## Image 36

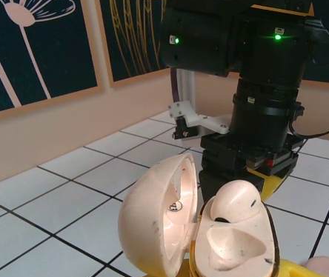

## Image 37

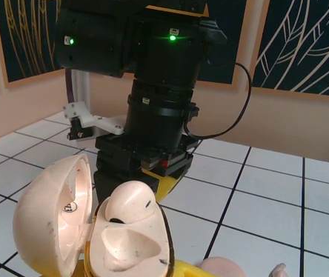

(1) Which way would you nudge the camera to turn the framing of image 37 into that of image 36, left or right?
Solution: left
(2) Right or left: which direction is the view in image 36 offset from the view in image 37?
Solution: left
